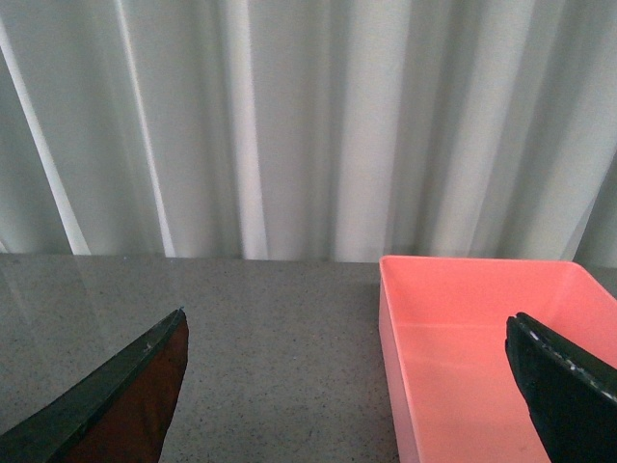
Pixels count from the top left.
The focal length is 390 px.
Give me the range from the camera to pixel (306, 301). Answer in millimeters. 564 mm
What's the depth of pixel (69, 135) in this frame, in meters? 0.562 m
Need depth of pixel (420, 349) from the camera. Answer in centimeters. 48.3 cm
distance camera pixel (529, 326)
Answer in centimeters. 9.0 cm
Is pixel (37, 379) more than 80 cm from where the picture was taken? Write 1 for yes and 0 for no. 0
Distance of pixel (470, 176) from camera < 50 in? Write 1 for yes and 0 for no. 1
